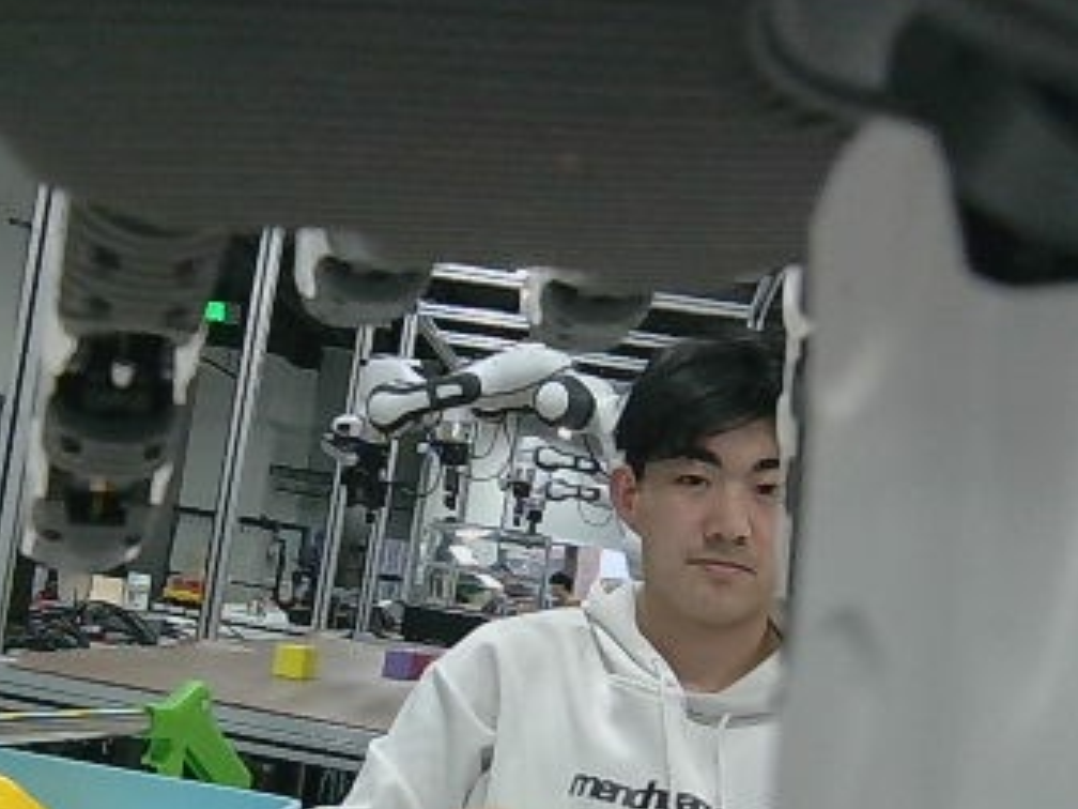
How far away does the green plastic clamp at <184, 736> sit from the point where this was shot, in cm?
105.0 centimeters
